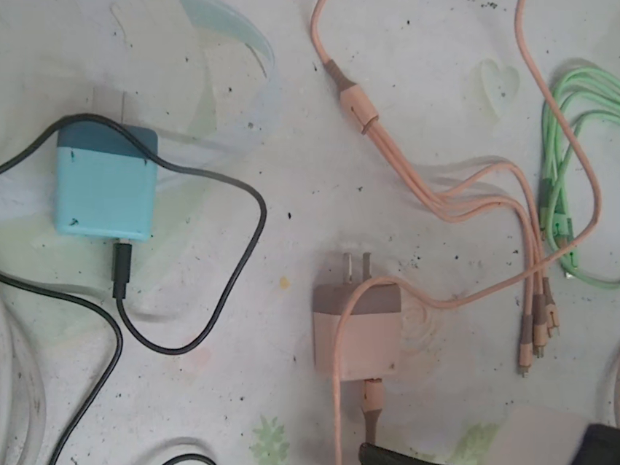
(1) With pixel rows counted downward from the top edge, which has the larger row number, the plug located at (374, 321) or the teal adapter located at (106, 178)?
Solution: the plug
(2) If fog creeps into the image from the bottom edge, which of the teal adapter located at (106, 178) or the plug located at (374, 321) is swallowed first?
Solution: the plug
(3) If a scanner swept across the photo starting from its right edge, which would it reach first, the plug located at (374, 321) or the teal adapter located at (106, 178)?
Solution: the plug
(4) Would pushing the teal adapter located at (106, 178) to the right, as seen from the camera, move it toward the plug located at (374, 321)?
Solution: yes
